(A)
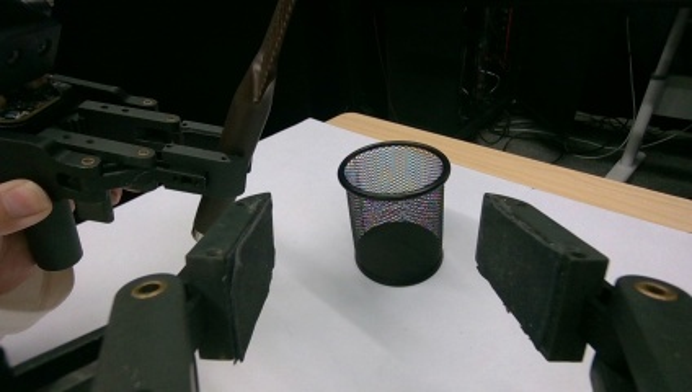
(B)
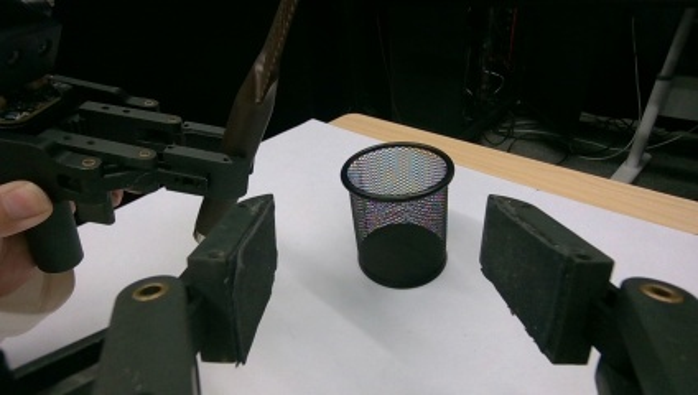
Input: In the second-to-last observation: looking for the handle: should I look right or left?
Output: Left.
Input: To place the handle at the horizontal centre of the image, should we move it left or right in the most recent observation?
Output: Right.
